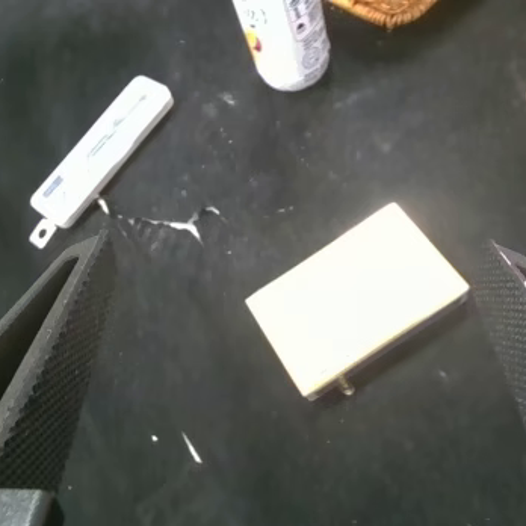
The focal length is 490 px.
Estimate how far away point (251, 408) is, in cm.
26.2
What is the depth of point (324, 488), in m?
0.236
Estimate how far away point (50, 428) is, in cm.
8.8
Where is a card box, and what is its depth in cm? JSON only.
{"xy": [358, 297], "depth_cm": 25.0}
